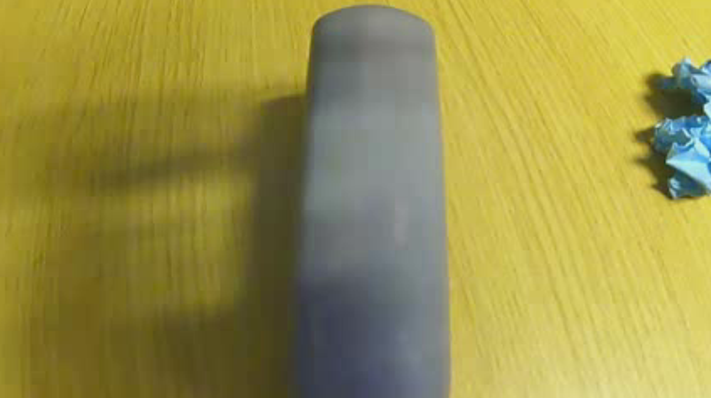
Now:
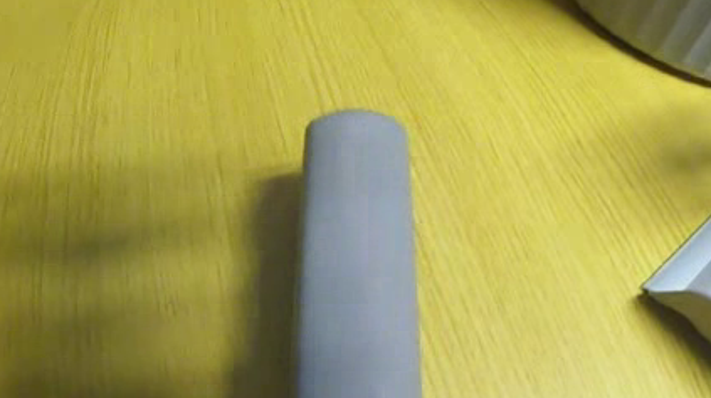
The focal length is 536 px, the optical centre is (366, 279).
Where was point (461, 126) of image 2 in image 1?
[556, 31]
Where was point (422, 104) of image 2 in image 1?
[517, 9]
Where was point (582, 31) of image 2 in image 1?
out of view
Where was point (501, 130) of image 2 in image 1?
[596, 37]
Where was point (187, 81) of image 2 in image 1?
out of view
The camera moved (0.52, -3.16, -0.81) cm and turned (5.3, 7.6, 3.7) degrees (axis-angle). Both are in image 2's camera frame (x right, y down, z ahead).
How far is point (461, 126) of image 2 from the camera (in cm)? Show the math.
In image 1: (556, 31)
Lens distortion: too large to triangulate
Estimated depth ~ 23.9 cm
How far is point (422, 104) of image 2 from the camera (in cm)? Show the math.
In image 1: (517, 9)
Lens distortion: too large to triangulate
Estimated depth ~ 24.4 cm
